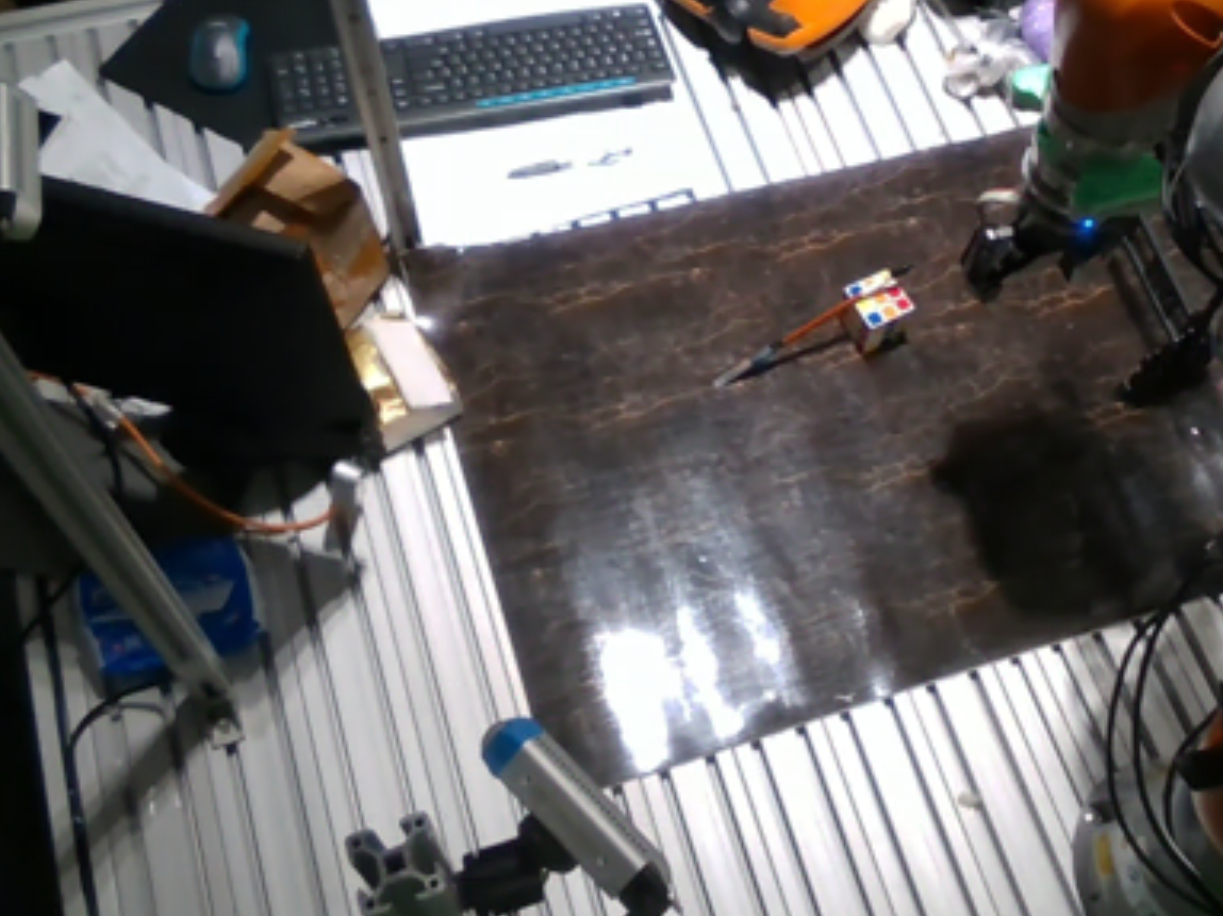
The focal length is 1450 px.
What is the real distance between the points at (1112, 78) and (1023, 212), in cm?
22.3
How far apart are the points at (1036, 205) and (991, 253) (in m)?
0.062
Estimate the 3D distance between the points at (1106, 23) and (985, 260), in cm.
30.4
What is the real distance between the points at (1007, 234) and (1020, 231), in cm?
1.1
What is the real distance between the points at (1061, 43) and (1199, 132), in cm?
18.2
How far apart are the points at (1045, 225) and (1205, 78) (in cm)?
22.3
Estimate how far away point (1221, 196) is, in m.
0.884
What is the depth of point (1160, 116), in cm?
105.4
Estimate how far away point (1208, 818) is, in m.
0.977
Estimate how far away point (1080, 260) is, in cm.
131.9
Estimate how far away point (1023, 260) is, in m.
1.260
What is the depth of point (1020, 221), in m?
1.232
